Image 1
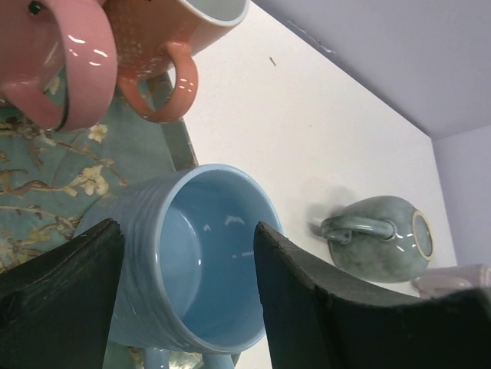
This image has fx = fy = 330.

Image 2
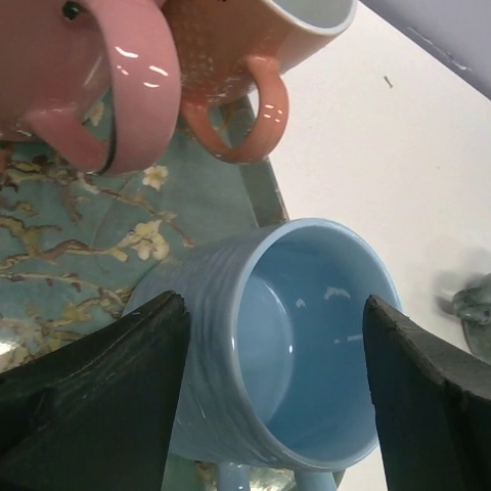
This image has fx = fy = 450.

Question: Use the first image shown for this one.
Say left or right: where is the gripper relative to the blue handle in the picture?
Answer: Left.

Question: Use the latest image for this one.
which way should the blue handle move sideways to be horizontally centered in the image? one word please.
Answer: Left.

